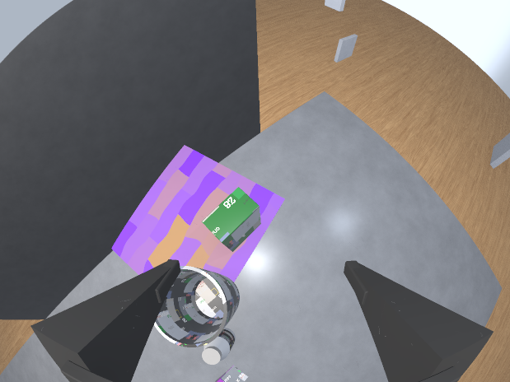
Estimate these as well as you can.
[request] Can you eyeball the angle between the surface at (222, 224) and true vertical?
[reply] ~90°.
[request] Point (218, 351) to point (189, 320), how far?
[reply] ~8.3 cm.
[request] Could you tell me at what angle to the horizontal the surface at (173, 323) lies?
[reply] ~89°.
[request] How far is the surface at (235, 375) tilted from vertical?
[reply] ~65°.
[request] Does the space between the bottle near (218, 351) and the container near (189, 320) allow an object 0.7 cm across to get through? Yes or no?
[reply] Yes.
